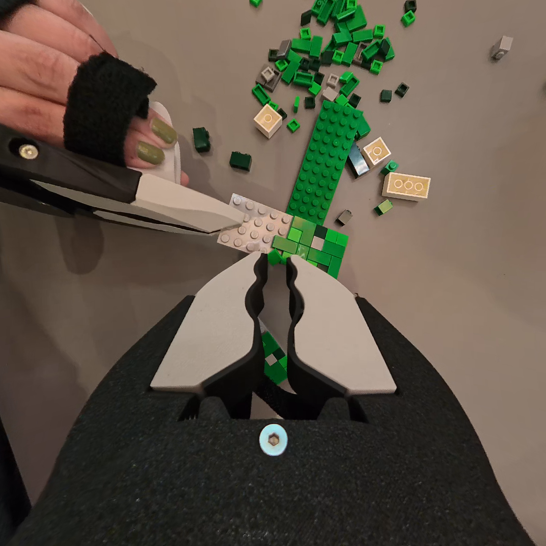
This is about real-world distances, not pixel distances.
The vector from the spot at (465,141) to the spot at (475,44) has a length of 0.078m.
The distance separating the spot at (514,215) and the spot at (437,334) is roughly 0.117m.
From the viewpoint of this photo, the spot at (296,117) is 0.199m away.
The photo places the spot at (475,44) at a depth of 0.193m.
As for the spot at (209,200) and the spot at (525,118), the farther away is the spot at (525,118).
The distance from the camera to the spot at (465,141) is 0.195m.
